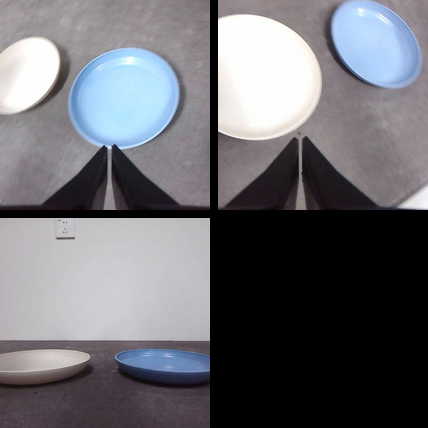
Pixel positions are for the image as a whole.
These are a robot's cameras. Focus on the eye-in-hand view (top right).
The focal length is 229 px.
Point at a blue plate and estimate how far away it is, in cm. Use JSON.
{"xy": [376, 42], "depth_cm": 47.7}
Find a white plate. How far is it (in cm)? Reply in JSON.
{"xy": [249, 76], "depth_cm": 35.6}
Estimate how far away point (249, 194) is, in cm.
7.3
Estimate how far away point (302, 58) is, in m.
0.387
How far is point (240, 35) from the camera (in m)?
0.372
